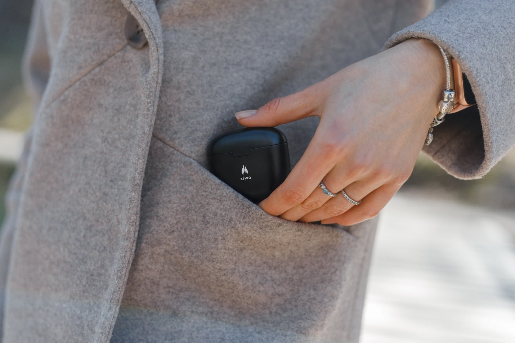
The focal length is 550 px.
Tell me how much more distant the surface at 375,37 is than the silver bracelet seen at 444,101. No need to be exact. 0.09 metres
Where along the depth axis is the surface at 473,6, counting from the camera? No need to be exact. 0.34 metres
The black charging case seen at 251,160 — depth? No need to be exact. 0.36 metres
What distance is the surface at 162,110 from the camera at? No need to be exact. 0.37 metres
Along the viewing direction, how far away is the surface at 242,67? No need to be exact. 0.38 metres
